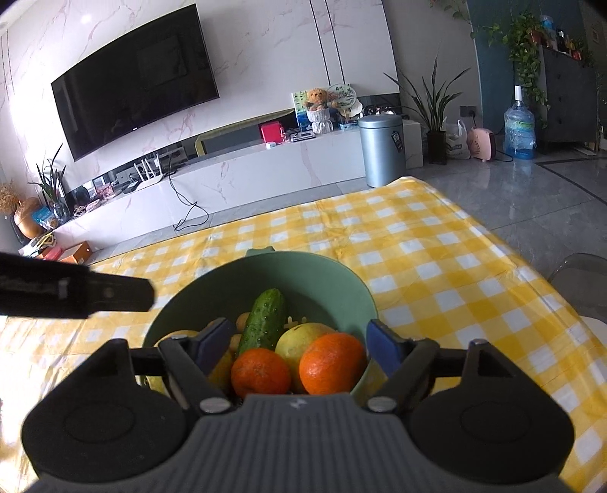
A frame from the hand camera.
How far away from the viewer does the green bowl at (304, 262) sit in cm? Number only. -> 27
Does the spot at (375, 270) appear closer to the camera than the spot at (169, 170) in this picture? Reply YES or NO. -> YES.
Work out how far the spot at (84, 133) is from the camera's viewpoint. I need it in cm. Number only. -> 142
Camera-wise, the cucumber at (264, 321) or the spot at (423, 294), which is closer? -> cucumber at (264, 321)
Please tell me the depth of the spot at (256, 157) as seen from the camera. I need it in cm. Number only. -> 159
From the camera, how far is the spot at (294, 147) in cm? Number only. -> 158
